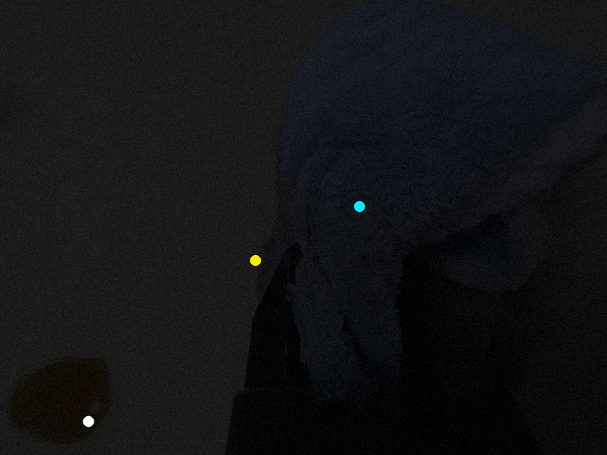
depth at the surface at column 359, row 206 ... 7 centimetres.
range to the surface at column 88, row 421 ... 14 centimetres.
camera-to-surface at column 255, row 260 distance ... 14 centimetres.
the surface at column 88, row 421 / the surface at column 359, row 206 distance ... 14 centimetres.
